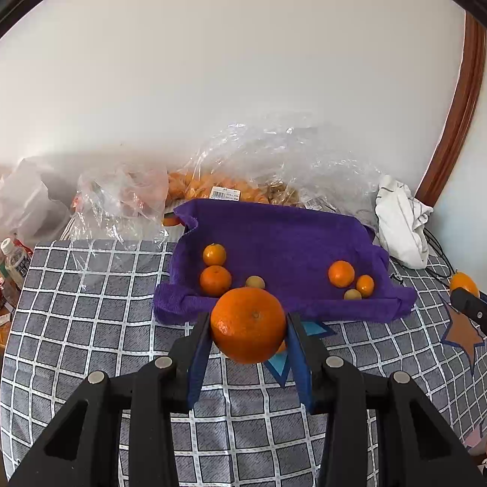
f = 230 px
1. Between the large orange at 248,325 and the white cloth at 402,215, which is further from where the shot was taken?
The white cloth
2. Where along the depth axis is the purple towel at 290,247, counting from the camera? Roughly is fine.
39 cm
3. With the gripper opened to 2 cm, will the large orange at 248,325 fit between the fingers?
No
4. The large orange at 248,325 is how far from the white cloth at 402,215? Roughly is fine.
46 cm
